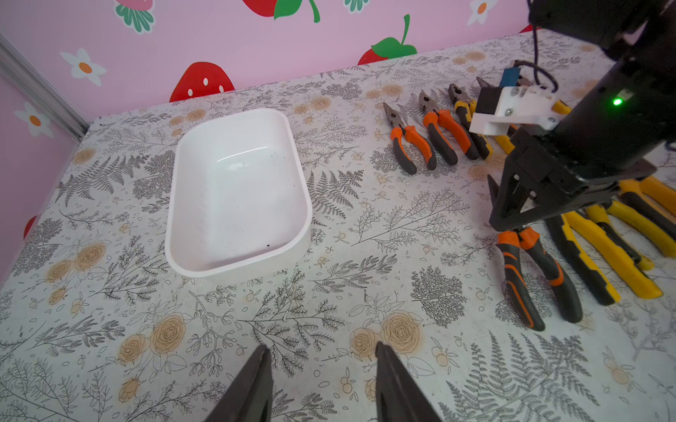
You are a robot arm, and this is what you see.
### How far should the end effector advance along its axis to be level with the white storage box seen at <240, 205>?
25 centimetres.

### How far should the end effector advance along its axis to be level with the pliers seen at <405, 130>?
32 centimetres.

### What is the two-direction offset between the gripper axis and the pliers seen at <405, 130>?
Right by 12 centimetres, up by 4 centimetres.

### left or right of the gripper, the white storage box seen at <240, 205>?
Left.

